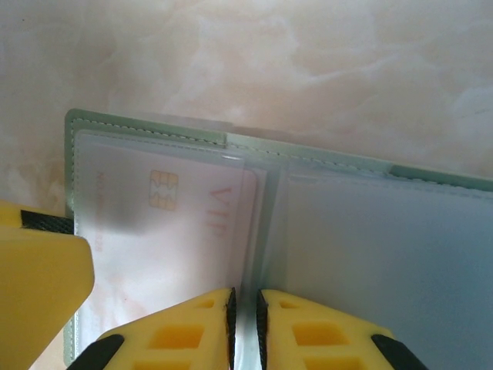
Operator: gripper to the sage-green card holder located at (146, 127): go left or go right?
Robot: Left
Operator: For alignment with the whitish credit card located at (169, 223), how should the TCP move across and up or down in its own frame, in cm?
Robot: Left by 2.4 centimeters / up by 2.3 centimeters
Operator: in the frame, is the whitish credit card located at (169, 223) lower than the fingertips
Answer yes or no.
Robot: No
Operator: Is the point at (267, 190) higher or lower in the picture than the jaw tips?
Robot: Higher
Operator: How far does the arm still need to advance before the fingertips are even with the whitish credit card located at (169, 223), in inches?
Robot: 0.3 inches
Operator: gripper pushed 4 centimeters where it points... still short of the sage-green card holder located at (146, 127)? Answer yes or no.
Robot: No
